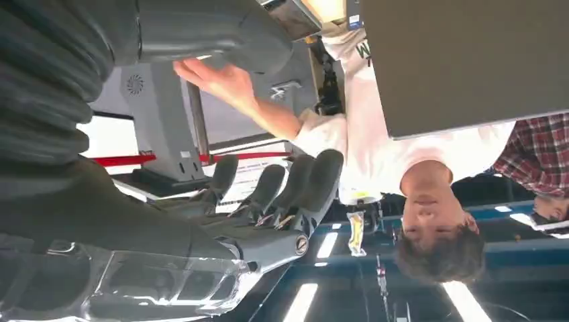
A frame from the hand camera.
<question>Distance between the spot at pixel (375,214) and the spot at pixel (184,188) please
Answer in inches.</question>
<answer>54.8</answer>
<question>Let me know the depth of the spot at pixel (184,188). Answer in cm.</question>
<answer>123.6</answer>
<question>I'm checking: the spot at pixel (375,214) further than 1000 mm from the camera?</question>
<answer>Yes</answer>
